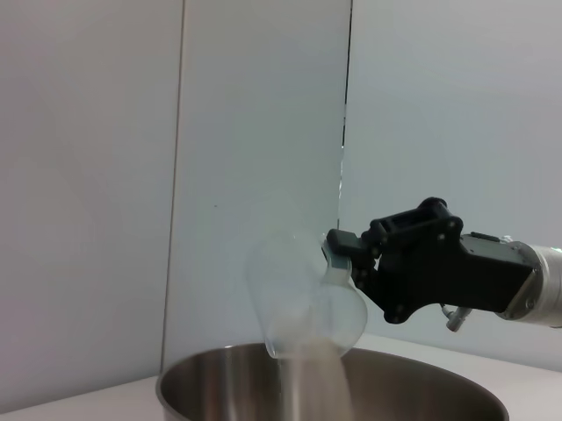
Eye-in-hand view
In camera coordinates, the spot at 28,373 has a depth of 52.1 cm.
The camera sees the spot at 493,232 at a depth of 79.9 cm.
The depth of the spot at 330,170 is 91.7 cm.
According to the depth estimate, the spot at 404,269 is 35.6 cm from the camera.
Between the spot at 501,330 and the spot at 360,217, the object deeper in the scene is the spot at 360,217.
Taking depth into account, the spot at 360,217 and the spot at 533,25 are 38.6 cm apart.
